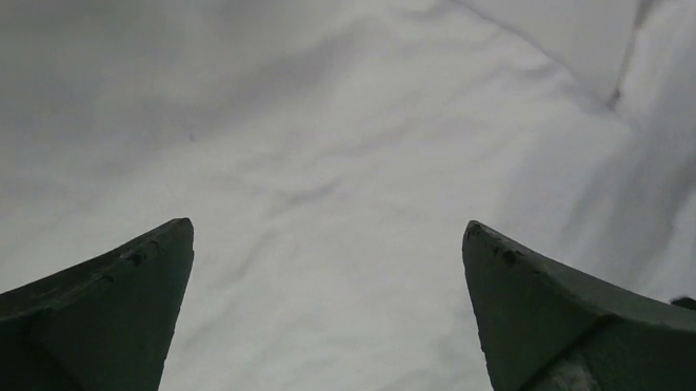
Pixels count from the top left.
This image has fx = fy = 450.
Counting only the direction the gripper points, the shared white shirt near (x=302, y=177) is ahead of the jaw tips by 6.3 centimeters.
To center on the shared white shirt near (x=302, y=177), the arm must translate left.
